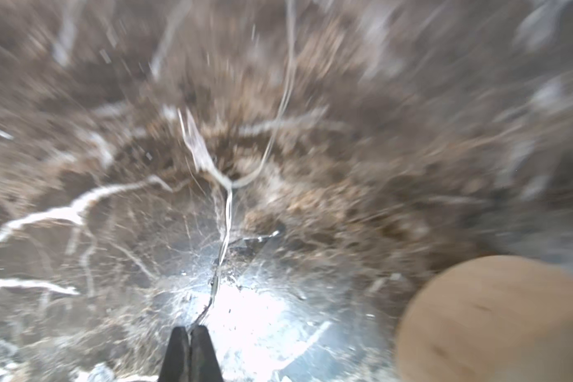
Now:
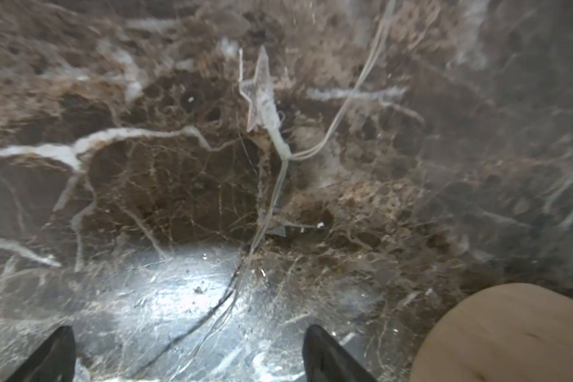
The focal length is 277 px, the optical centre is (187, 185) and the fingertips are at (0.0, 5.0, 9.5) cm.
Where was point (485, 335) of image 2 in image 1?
[445, 313]
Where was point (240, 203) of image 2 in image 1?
[204, 226]
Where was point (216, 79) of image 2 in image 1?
[165, 138]
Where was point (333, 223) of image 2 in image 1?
[286, 229]
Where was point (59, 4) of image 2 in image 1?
[47, 114]
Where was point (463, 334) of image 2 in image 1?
[428, 314]
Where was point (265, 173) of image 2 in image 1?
[219, 200]
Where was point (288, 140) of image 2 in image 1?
[231, 171]
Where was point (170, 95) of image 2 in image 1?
[133, 157]
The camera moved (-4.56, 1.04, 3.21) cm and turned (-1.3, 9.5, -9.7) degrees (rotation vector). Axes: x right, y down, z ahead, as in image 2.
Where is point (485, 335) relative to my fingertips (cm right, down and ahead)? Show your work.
Match in image 1: (445, 313)
Lens distortion: small
Without the rotation = (445, 313) rotated by (1.3, -9.5, 9.7) degrees = (348, 324)
Shift in x = 348 - 485 = -137 px
Pixels from centre = 348 - 187 = 161 px
Depth = (focal length * move right - pixels from centre * move ahead) / shift = (277 * (-4.56) - 161 * 3.21) / (-137) = (-1263.12 - 516.81) / (-137) = -1779.93 / (-137) = 13.0 cm
Right of the camera ≈ 14.1 cm
Down from the camera ≈ 6.6 cm
Offset = (right, down, depth) - fingertips = (14.1, 6.6, 13.0) - (0.0, 5.0, 9.5) = (14.1, 1.6, 3.5) cm
Between the fingers? no
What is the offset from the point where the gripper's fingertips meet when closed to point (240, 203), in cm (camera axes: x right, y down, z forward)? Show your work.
Match in image 1: (204, 226)
Lens distortion: small
Without the rotation = (204, 226) rotated by (1.3, -9.5, 9.7) degrees = (152, 218)
Shift in x = 152 - 240 = -88 px
Pixels from centre = 152 - 187 = -35 px
Depth = (focal length * move right - pixels from centre * move ahead) / shift = (277 * (-4.56) - (-35) * 3.21) / (-88) = (-1263.12 - (-112.35)) / (-88) = -1150.77 / (-88) = 13.1 cm
Right of the camera = (x - centre x) * depth / focal length = (240 - 187) * 13.1 / 277 = 2.5 cm
Down from the camera = (y - centre y) * depth / focal length = (203 - 185) * 13.1 / 277 = 0.9 cm
Offset = (right, down, depth) - fingertips = (2.5, 0.9, 13.1) - (0.0, 5.0, 9.5) = (2.5, -4.1, 3.6) cm
Between the fingers? no
